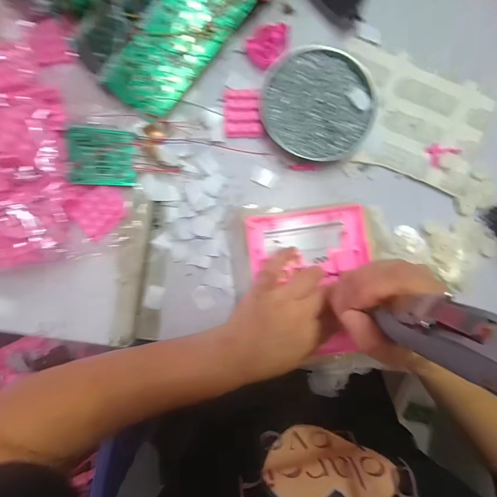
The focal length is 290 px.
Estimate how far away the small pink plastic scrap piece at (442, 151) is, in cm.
37.0
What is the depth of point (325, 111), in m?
0.347
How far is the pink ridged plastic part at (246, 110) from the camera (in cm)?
35.8
